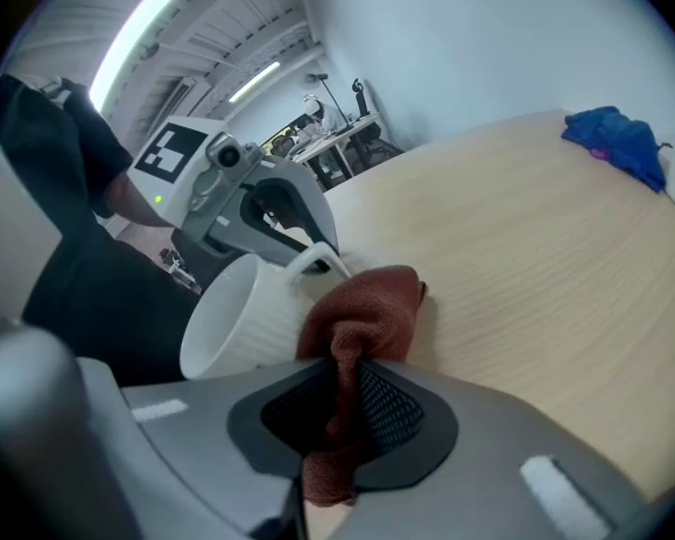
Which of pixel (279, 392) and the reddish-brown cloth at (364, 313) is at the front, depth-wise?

Pixel (279, 392).

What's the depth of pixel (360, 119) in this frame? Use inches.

48.3 in.

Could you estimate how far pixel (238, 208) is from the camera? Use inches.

5.1 in.

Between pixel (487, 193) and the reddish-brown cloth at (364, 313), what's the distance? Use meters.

0.220 m.

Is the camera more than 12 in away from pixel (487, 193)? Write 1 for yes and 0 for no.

0

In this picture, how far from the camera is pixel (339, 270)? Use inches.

5.1 in.

